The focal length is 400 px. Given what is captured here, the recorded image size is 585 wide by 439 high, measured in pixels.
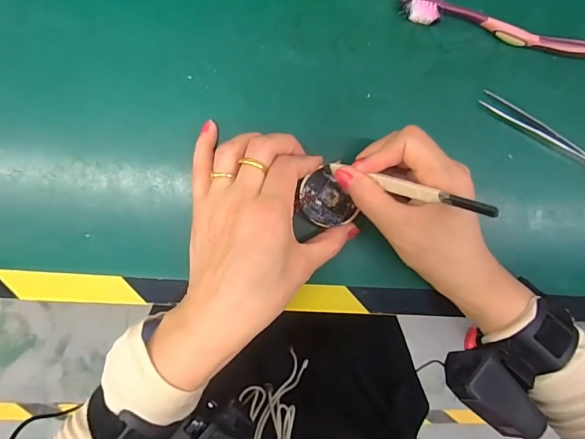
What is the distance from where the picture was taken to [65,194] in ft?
0.88

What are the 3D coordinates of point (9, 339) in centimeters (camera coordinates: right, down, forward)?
(-65.1, 27.5, 98.2)

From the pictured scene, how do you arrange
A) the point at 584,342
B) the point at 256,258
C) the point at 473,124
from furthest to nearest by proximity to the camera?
the point at 473,124
the point at 584,342
the point at 256,258

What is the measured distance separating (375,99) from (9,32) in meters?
0.24

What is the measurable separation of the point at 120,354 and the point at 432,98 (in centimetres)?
27.1

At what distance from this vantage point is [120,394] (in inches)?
9.58

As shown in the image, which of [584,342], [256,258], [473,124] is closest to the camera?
[256,258]

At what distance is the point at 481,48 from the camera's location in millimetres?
294

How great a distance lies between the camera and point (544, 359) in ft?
0.81

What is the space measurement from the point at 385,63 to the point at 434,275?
154 mm

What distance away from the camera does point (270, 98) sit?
28.0 cm

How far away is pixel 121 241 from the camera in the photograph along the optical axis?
0.900ft

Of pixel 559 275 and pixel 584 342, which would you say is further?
pixel 559 275

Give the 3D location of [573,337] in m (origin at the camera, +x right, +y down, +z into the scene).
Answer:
(0.179, 0.075, 0.247)

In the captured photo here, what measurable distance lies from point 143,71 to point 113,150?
0.06m

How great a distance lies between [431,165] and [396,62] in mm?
102

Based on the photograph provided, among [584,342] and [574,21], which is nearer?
[584,342]

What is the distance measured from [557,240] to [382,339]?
23.1 centimetres

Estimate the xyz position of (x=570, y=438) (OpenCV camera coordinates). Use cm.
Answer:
(18.9, 14.8, 26.3)

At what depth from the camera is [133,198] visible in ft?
0.89

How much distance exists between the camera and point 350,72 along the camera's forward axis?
0.28 m

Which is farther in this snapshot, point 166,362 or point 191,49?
point 191,49

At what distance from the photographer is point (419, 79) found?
0.29 meters
